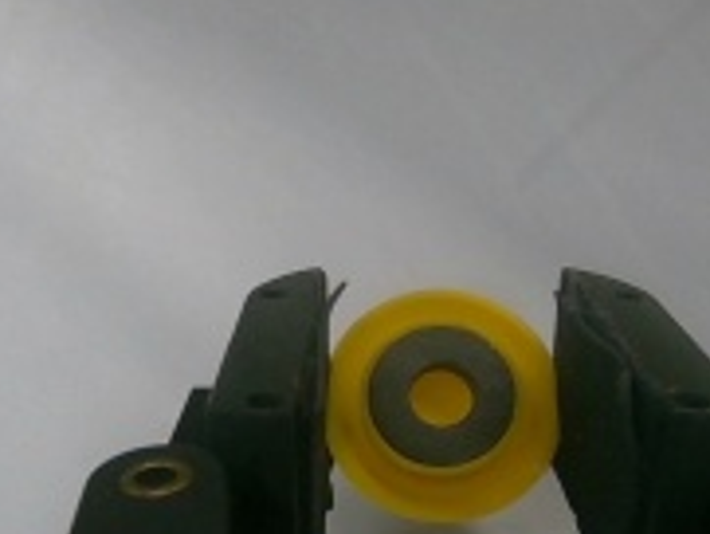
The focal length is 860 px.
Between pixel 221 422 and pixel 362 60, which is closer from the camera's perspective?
pixel 221 422

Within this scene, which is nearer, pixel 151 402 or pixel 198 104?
pixel 151 402

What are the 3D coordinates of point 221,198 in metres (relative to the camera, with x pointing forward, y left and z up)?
(0.170, 0.026, 0.013)

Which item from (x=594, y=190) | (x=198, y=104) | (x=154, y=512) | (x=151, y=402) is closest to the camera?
(x=154, y=512)

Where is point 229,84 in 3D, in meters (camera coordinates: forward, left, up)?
(0.189, 0.027, 0.039)

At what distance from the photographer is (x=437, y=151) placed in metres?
0.174

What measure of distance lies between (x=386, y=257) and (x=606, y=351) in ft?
0.263

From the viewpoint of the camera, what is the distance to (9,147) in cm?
18.1

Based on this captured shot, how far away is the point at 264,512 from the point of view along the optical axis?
0.073 metres

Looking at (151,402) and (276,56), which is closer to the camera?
(151,402)

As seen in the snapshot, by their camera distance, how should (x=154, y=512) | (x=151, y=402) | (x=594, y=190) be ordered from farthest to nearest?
1. (x=594, y=190)
2. (x=151, y=402)
3. (x=154, y=512)

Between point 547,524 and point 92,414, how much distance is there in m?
0.076

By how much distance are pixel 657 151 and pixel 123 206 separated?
106 millimetres

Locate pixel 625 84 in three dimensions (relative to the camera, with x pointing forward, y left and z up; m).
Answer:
(0.182, -0.057, 0.038)

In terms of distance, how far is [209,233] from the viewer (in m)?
0.164

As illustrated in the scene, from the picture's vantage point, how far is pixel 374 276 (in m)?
0.156

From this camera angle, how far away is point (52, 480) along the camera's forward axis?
13.6 centimetres

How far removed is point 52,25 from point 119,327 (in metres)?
0.089

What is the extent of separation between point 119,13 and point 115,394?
0.335 feet

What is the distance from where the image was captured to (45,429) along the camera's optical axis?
5.56 inches

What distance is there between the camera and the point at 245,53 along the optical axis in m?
0.194

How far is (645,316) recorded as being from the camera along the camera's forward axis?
0.289ft

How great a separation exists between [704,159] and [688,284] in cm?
3.1
